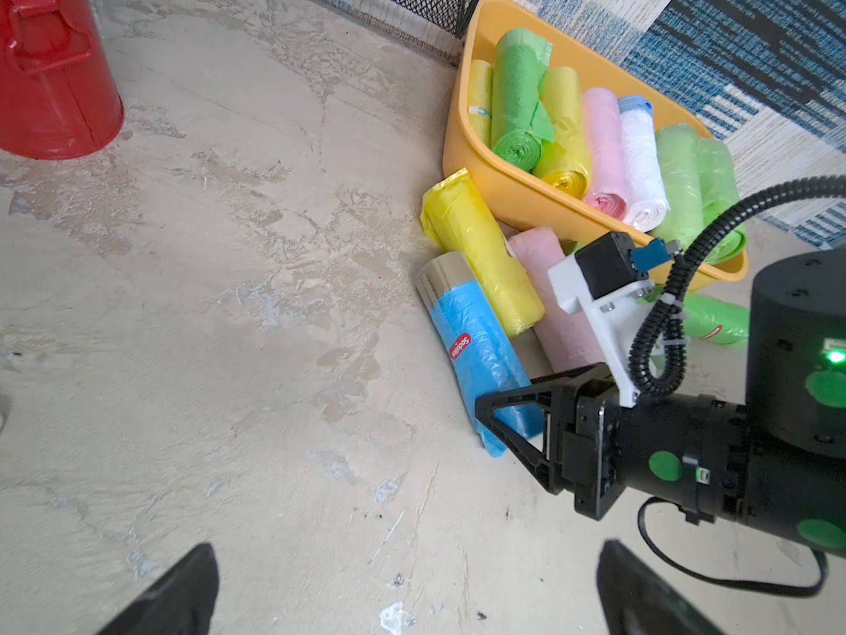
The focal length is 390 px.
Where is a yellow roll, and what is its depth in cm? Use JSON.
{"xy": [457, 220], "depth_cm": 32.6}
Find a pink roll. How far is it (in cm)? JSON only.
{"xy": [608, 196], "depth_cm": 33.4}
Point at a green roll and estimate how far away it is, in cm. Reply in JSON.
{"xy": [523, 54], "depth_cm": 37.0}
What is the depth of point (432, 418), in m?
0.30
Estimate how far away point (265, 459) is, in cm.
24.7
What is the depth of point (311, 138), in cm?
35.0
